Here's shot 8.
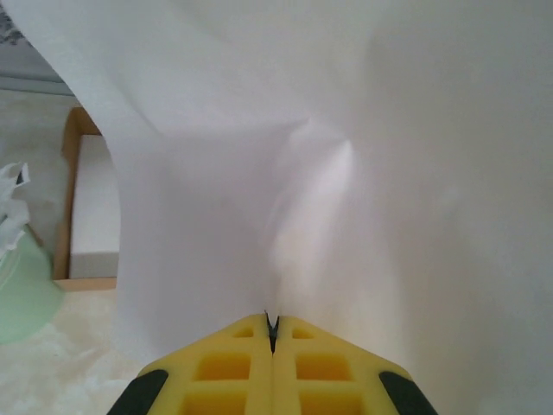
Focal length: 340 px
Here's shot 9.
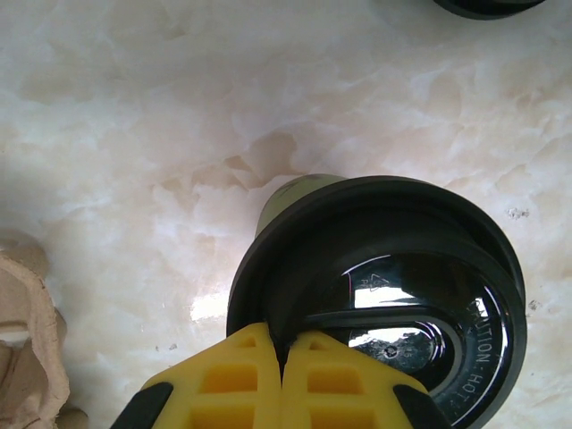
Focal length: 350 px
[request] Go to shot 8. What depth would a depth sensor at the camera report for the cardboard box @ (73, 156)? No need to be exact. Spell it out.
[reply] sixteen inches
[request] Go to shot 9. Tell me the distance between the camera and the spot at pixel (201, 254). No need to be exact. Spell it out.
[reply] eight inches
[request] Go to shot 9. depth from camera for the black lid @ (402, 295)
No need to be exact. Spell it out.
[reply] three inches
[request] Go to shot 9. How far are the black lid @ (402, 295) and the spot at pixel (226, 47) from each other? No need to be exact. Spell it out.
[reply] six inches
